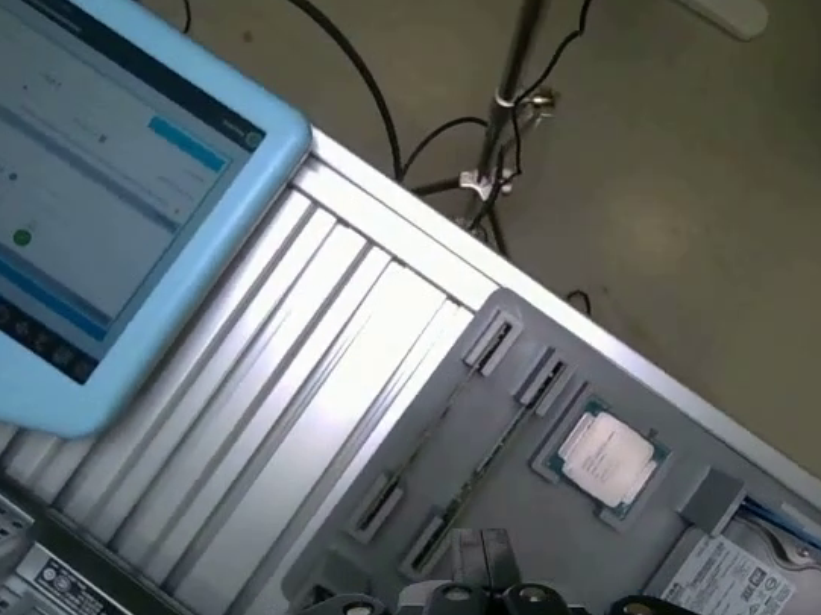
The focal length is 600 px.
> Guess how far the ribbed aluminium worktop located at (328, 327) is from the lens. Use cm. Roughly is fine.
35 cm from the camera.
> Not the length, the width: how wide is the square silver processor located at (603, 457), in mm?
roughly 51 mm
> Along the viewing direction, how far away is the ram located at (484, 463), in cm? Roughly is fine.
33 cm, roughly.
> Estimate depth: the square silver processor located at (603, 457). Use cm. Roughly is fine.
Somewhere near 33 cm.
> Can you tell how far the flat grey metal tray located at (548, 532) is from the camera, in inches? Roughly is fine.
Somewhere near 13 in.
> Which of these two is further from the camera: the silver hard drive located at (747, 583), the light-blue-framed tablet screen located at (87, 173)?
The light-blue-framed tablet screen, I'd say.
